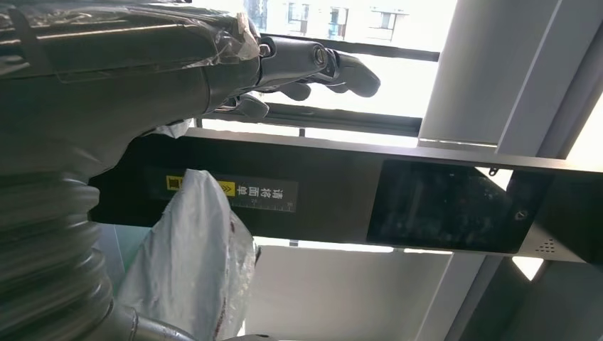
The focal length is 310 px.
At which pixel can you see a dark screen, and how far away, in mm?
[441, 207], 429 mm

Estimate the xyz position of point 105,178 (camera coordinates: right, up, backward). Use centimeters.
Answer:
(-26.9, -0.7, -41.5)

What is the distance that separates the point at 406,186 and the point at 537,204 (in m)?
0.190

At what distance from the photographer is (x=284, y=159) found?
1.312ft

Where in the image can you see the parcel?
[192, 262]

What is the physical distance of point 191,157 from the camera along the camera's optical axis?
399 millimetres

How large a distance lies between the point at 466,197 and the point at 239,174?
313 mm

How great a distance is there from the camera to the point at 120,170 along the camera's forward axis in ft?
1.342

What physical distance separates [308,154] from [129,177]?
24.4cm

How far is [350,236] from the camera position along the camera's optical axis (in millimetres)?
447

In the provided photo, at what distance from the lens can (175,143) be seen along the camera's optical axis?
0.391m

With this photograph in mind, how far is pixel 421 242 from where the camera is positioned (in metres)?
0.453

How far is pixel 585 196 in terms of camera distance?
0.420 metres

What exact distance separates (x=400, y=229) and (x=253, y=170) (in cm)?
22.7

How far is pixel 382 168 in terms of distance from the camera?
1.333 feet

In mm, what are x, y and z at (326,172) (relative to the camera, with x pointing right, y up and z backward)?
(32, 1, -408)

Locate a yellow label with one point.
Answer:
(227, 190)
